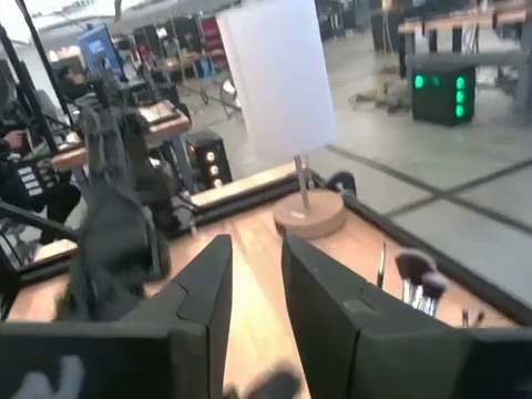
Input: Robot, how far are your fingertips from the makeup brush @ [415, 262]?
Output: 13.3 inches.
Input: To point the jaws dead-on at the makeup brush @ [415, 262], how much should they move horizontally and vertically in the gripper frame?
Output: 7.7 inches right, then 5.5 inches down.
